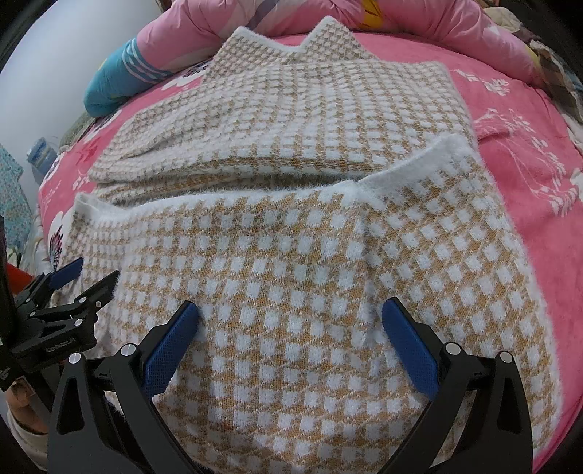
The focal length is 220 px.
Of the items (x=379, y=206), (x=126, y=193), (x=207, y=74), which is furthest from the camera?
(x=207, y=74)

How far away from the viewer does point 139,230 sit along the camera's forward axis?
134 millimetres

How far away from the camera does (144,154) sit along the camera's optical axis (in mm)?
195

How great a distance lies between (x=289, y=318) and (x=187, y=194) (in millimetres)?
121

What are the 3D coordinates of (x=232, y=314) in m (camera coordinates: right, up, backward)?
(-0.027, -0.035, -0.102)

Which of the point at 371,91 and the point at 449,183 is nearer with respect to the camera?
the point at 449,183

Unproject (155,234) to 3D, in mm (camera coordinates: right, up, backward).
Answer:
(-85, 4, -126)

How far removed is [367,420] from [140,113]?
378mm

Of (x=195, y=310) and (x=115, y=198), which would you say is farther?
(x=115, y=198)

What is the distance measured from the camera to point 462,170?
9.6 centimetres

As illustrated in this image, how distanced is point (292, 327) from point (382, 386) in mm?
52

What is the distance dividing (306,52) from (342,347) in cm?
31.7

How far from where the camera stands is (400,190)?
0.107 meters

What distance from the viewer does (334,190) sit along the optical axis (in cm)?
11.3

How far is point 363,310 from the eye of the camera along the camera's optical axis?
95 millimetres

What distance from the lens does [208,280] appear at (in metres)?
0.110

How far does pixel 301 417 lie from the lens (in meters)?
0.079

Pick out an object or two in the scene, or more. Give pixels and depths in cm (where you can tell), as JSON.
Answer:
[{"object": "pink floral blanket", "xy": [529, 164]}, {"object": "white hem band", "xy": [255, 197]}, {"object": "fuzzy tan-and-white checked sweater", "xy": [292, 256], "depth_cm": 10.7}]
